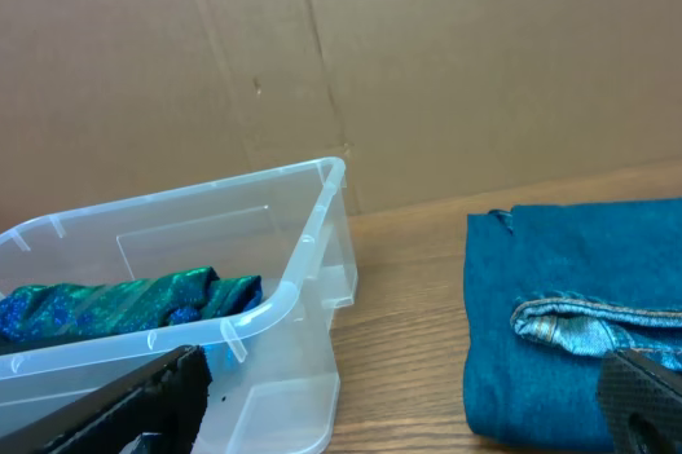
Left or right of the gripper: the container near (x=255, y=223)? left
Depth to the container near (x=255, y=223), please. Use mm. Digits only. 477
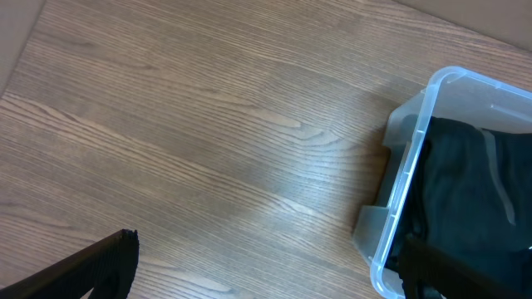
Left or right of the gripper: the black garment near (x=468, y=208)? right
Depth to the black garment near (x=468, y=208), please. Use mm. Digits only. 320
